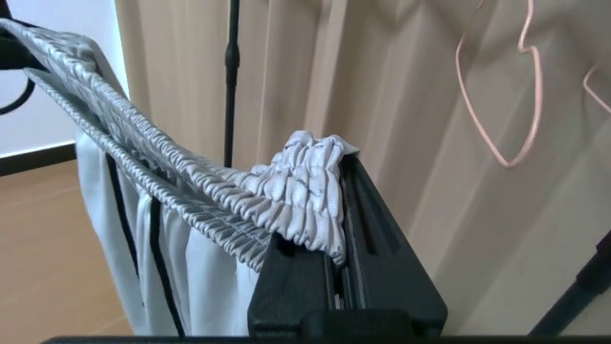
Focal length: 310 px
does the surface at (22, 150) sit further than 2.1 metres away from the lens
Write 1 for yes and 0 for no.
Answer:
0
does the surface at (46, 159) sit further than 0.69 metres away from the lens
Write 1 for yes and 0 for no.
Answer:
1
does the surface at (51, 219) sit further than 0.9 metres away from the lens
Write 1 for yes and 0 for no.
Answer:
1
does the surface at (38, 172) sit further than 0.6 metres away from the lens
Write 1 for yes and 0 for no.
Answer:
1
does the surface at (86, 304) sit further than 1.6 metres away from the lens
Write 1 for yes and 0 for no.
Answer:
0
